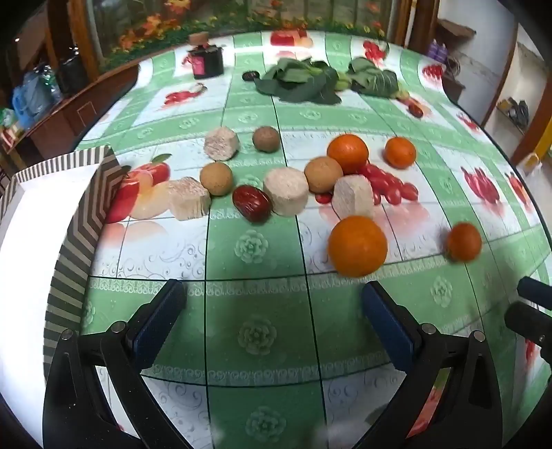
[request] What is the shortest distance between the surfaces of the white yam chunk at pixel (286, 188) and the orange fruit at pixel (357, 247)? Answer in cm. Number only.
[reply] 3.1
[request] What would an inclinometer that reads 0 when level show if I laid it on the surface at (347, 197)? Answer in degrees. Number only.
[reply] 77
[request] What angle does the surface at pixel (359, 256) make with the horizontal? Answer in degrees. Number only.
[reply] 46
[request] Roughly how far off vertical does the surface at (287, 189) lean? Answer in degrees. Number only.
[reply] 79
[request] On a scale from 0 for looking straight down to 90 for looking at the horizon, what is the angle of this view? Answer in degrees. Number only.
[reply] 32
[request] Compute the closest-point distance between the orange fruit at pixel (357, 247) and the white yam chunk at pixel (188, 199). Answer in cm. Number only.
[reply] 7.7
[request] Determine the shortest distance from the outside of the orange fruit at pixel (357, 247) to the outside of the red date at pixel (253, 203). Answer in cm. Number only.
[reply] 3.9
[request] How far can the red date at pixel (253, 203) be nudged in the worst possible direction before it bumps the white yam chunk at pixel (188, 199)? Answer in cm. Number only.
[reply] 1.7
